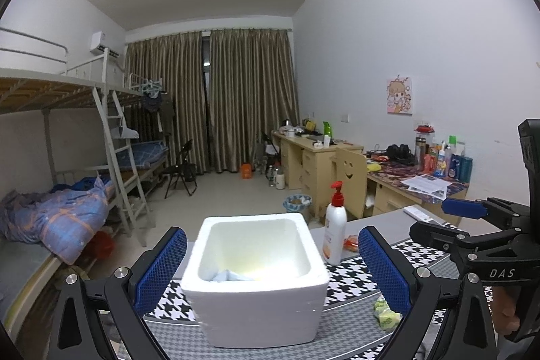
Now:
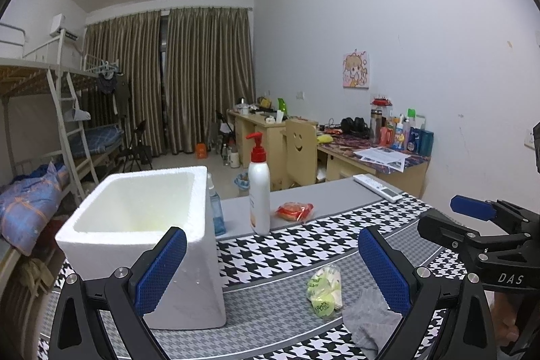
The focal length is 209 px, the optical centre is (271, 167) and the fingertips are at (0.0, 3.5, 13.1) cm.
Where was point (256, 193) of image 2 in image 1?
[334, 232]
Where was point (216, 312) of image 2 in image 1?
[313, 330]
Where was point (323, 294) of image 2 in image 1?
[388, 312]
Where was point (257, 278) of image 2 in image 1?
[334, 301]
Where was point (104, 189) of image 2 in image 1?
[209, 234]
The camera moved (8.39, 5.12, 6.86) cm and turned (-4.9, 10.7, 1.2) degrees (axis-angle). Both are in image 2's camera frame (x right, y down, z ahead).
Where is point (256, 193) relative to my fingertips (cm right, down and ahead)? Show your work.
In image 1: (334, 232)
Lens distortion: too large to triangulate
Depth by eye ≈ 37.4 cm
Right of the camera ≈ -2.8 cm
Down from the camera ≈ 4.8 cm
From the fingertips = (right, down, depth) - fingertips = (-2.8, 4.8, 37.4) - (0.0, 3.5, 13.1) = (-2.8, 1.3, 24.3) cm
Between the fingers? no
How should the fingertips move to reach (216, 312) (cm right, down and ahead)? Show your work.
In image 1: (313, 330)
Lens distortion: too large to triangulate
Depth by eye ≈ 19.0 cm
Right of the camera ≈ -6.3 cm
Down from the camera ≈ 16.6 cm
From the fingertips = (right, down, depth) - fingertips = (-6.3, 16.6, 19.0) - (0.0, 3.5, 13.1) = (-6.3, 13.1, 5.9) cm
Between the fingers? no
